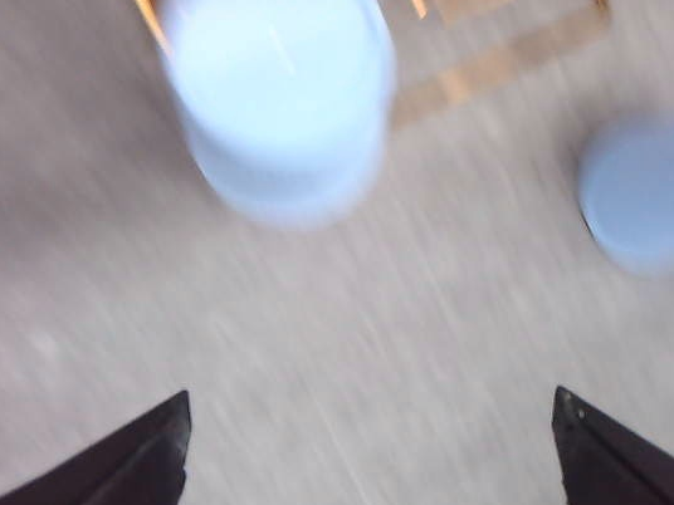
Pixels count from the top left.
### the depth at the spot at <88, 436>?
Looks like 28.5 cm.

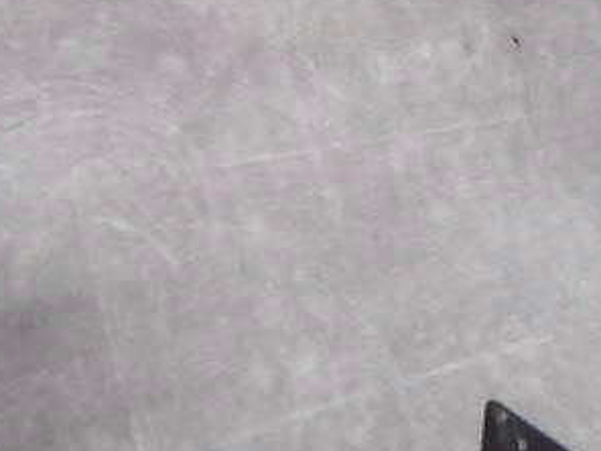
### the depth at the spot at <370, 112>?
Looks like 32.6 cm.

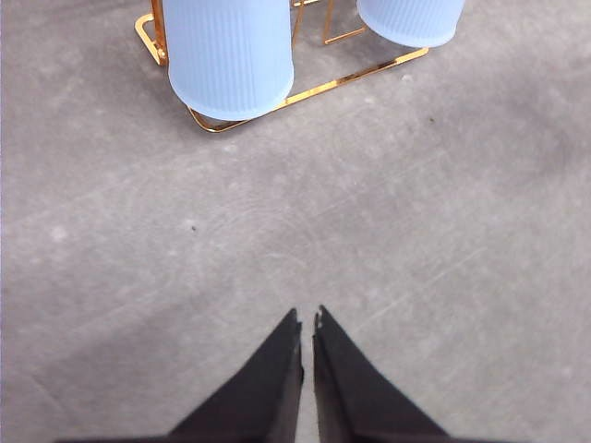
### the depth at the spot at <99, 319>?
Looks like 24.4 cm.

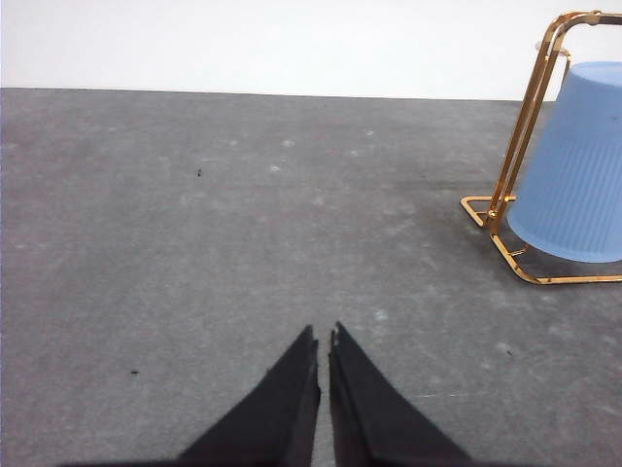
### the depth at the spot at <199, 269>?
Looks like 32.3 cm.

